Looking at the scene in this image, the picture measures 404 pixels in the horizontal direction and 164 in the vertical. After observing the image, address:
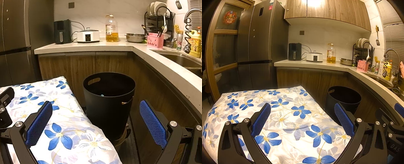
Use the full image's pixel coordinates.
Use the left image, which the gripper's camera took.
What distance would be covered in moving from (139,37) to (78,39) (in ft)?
2.360

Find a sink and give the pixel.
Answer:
(191, 63)

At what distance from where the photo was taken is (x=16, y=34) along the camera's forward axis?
716mm

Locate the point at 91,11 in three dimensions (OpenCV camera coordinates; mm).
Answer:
(-116, -940, 1220)

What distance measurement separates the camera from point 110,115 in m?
0.391

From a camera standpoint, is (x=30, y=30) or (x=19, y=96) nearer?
(x=19, y=96)

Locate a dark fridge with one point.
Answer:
[21, 30]

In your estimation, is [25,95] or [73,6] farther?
[73,6]

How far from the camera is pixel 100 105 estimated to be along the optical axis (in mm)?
374

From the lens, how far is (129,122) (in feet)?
3.526

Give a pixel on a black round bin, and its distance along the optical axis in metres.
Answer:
(109,100), 0.357 metres

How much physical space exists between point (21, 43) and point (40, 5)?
50.9 cm

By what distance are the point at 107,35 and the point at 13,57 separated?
42.64 inches

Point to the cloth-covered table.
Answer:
[62, 129]

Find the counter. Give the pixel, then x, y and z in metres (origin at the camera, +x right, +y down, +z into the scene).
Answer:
[177, 72], at (0.269, -0.026, 0.309)

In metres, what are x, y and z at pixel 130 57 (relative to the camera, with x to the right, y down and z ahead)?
(0.271, -0.223, 0.953)

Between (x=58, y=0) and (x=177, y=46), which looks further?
(x=58, y=0)

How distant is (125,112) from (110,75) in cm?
21.1

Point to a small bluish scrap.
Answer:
(102, 95)

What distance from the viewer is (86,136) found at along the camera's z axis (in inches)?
11.52

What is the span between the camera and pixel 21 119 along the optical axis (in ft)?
0.985

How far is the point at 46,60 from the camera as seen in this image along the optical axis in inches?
38.36

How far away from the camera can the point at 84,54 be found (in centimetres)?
94.7
